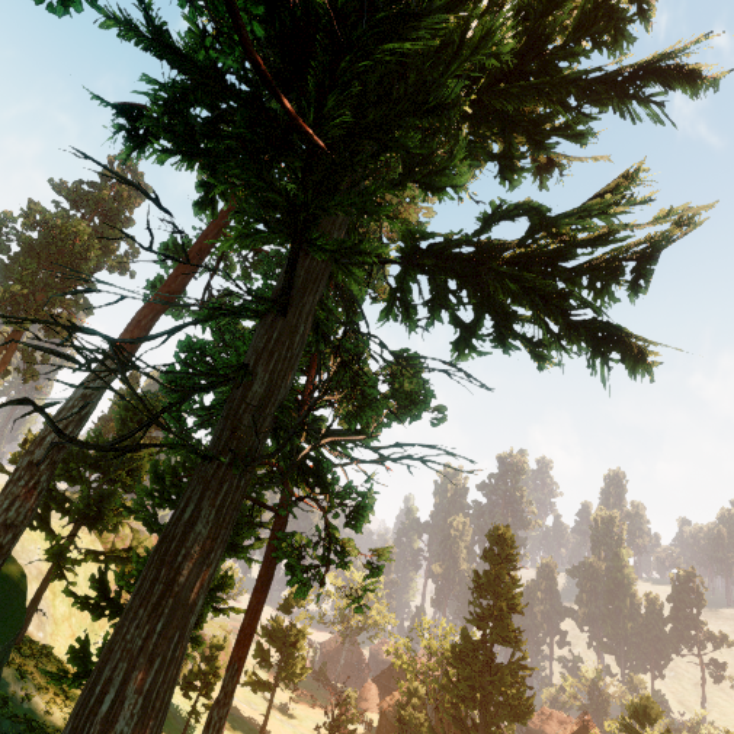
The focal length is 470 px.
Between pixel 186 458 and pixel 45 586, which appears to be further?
pixel 45 586

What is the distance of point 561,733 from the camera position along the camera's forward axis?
65.0 m

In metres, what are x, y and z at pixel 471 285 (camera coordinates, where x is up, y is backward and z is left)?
(2.71, -15.25, -3.35)

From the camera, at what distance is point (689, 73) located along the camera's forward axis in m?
13.9

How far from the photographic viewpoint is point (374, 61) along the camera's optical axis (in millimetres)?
8221

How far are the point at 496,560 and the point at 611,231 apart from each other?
121 ft

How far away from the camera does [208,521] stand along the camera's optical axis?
9.91m

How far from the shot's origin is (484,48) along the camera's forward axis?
825 centimetres

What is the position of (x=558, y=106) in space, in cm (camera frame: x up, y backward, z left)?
(807, -1436, -587)

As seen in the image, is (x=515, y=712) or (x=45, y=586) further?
(x=515, y=712)

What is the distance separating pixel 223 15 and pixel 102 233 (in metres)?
64.4

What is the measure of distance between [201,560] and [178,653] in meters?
1.66

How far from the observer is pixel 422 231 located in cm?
1308

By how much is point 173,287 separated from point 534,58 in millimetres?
20410

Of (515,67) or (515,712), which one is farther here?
(515,712)

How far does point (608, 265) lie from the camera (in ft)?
49.6

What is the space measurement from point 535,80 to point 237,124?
30.1 ft

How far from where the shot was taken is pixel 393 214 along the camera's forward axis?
100 ft

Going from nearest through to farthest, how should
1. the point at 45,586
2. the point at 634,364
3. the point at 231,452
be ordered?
1. the point at 231,452
2. the point at 634,364
3. the point at 45,586

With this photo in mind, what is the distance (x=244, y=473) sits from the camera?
1073 centimetres

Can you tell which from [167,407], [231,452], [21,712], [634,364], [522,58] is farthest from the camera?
[21,712]

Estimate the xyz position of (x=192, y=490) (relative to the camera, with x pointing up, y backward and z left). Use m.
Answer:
(-2.70, -10.22, 3.89)

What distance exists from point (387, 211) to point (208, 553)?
835 centimetres
